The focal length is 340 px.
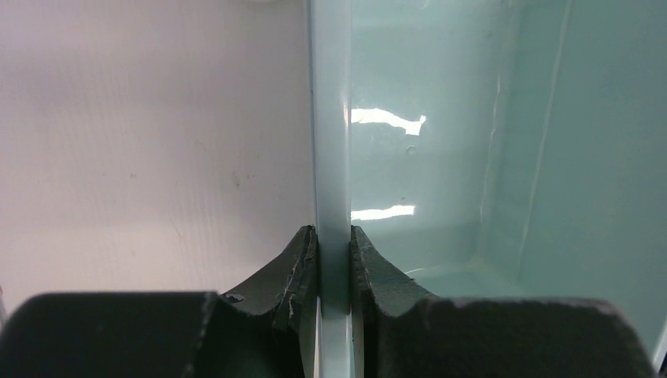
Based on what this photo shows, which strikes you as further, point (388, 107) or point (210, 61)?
point (388, 107)

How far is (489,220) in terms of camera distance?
308 millimetres

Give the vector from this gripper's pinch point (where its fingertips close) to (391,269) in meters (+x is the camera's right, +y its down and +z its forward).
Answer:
(0.016, 0.003, -0.054)

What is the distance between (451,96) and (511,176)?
84mm

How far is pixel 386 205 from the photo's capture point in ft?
0.934

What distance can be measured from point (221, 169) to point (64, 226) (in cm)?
11.2

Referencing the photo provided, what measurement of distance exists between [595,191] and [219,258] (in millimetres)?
271

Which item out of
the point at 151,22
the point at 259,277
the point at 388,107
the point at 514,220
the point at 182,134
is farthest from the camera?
the point at 514,220

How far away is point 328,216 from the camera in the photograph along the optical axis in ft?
0.377

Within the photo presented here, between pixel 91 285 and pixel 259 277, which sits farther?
pixel 91 285

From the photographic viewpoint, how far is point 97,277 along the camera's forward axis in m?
0.248

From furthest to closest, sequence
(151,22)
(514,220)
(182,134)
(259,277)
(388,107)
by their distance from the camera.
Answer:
(514,220), (388,107), (182,134), (151,22), (259,277)

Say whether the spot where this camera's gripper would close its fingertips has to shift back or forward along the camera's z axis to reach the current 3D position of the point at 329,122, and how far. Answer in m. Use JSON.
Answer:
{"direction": "back", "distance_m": 0.041}

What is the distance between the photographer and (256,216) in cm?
26.4

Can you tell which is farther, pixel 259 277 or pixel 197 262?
pixel 197 262

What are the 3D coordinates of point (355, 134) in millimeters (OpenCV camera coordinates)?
(13, -43, 256)

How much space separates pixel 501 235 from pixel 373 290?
259 mm

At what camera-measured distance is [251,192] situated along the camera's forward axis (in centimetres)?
25.7

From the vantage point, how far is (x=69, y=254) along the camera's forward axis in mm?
238

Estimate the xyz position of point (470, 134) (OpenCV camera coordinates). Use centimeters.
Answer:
(11.0, -4.8, 28.2)

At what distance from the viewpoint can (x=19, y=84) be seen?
0.657 ft

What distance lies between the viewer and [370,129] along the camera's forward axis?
0.258 m

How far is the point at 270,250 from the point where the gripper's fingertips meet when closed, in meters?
0.141

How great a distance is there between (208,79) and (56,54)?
0.086 meters

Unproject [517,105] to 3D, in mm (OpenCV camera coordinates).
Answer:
(143, -69, 270)

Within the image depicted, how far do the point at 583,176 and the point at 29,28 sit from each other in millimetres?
353

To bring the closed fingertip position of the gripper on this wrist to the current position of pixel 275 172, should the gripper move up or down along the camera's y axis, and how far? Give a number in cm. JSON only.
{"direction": "up", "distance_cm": 3.3}
